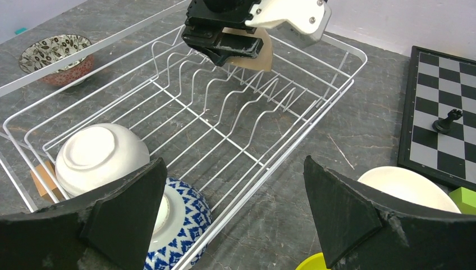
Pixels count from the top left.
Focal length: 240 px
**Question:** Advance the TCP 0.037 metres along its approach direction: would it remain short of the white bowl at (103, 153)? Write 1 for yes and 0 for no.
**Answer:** 1

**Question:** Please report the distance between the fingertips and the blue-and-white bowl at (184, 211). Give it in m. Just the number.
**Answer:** 0.126

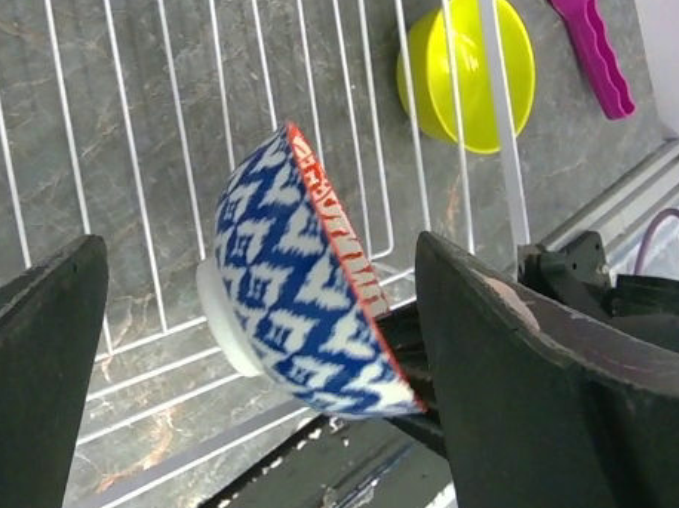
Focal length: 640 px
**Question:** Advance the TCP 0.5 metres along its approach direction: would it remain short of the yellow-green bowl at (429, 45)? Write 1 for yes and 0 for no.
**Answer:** 0

